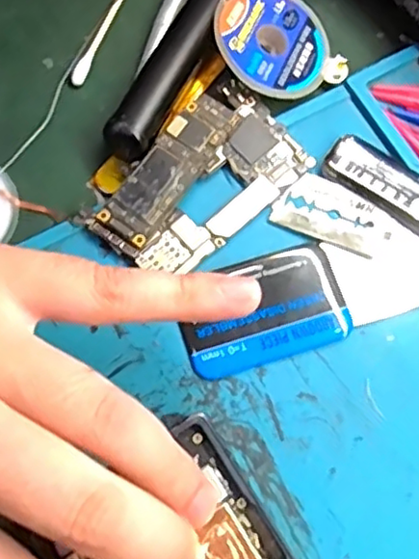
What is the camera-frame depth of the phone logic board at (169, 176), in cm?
22.5
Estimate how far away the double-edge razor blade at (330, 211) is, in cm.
22.7
